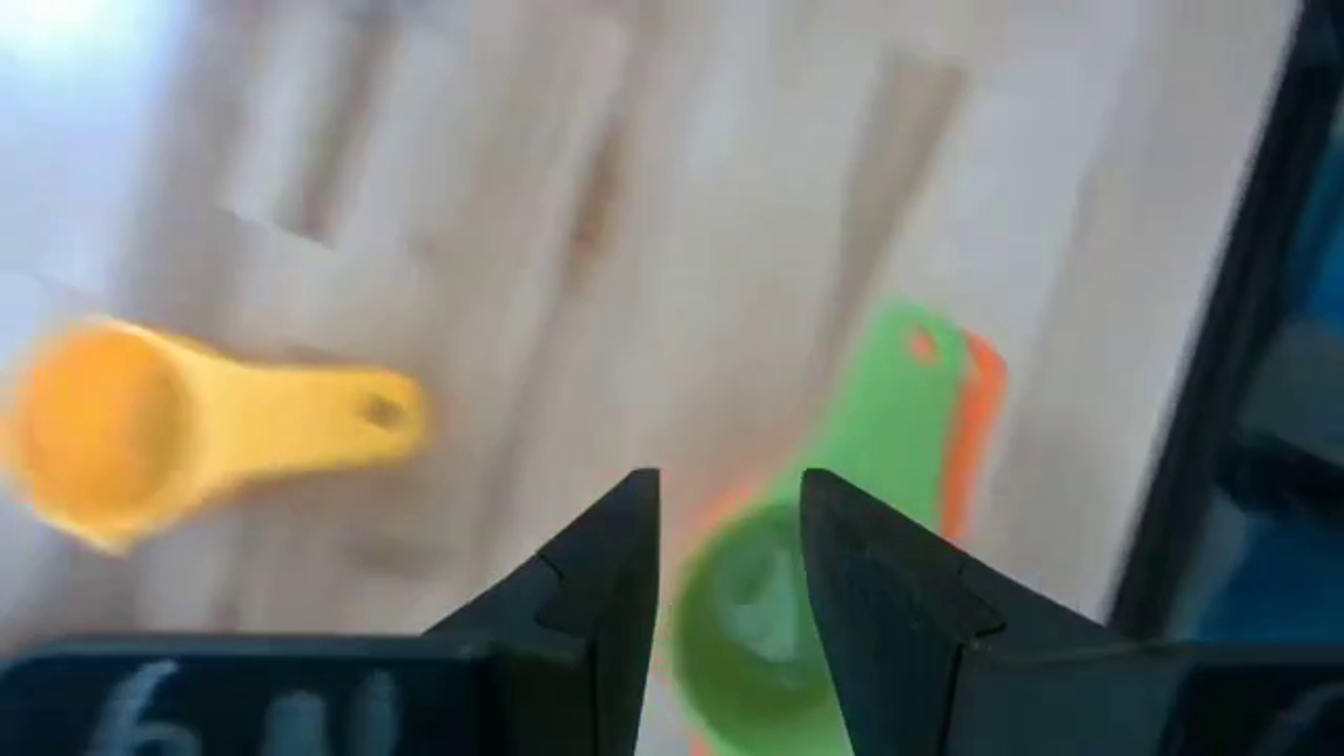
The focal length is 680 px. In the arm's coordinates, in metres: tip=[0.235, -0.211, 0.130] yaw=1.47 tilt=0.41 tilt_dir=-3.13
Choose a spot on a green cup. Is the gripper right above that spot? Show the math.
Green cup: at (748, 660)
Where the gripper would land: (725, 458)
Gap right in the image ~ 0.006 m
Gap up in the image ~ -0.062 m
Image right, in the arm's axes = (cos(yaw), sin(yaw)) = (cos(1.47), sin(1.47)) = (0.101, 0.995)
Image up, in the arm's axes = (-sin(yaw), cos(yaw)) = (-0.995, 0.101)
Move = gap right * image right + gap up * image up = 0.006 * (0.101, 0.995) + (-0.062) * (-0.995, 0.101) = (0.062, 0.000) m
Target = tip + move = (0.235, -0.211) + (0.062, 0.000) = (0.297, -0.211) m
Length of the move = sqrt(0.062**2 + 0.000**2) = 0.062 m
Lined up (within 0.02 m)? 0.062 >= 0.02, so no
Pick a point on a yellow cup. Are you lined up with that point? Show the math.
Yellow cup: at (152, 423)
Where the gripper would land: (725, 458)
Gap right in the image ~ -0.221 m
Gap up in the image ~ 0.014 m
Image right, in the arm's axes = (cos(yaw), sin(yaw)) = (cos(1.47), sin(1.47)) = (0.101, 0.995)
Image up, in the arm's axes = (-sin(yaw), cos(yaw)) = (-0.995, 0.101)
Move = gap right * image right + gap up * image up = -0.221 * (0.101, 0.995) + 0.014 * (-0.995, 0.101) = (-0.036, -0.218) m
Target = tip + move = (0.235, -0.211) + (-0.036, -0.218) = (0.199, -0.429) m
Length of the move = sqrt((-0.036)**2 + (-0.218)**2) = 0.221 m
Lined up (within 0.02 m)? 0.221 >= 0.02, so no
